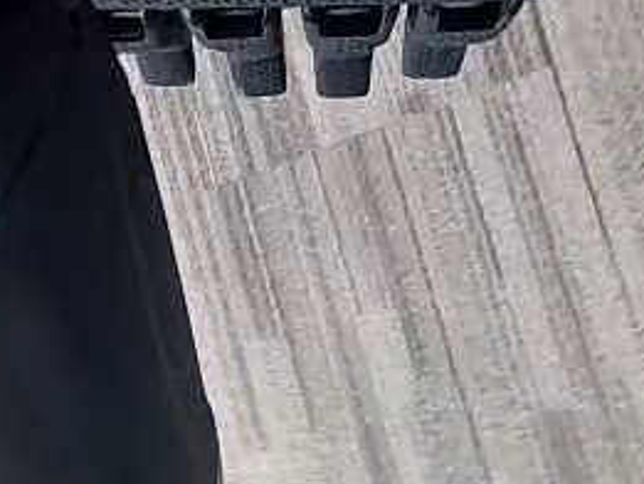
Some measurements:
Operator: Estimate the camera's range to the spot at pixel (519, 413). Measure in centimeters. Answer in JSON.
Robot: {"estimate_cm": 61.6}
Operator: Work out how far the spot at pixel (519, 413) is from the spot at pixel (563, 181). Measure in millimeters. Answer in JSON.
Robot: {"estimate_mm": 188}
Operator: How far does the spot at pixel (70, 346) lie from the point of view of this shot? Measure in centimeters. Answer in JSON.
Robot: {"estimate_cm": 5.4}
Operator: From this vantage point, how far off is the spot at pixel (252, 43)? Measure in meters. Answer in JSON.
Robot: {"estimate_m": 0.117}
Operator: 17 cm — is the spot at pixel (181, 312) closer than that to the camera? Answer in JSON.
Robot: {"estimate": true}
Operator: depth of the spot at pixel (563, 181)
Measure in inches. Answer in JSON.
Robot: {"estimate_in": 23.2}
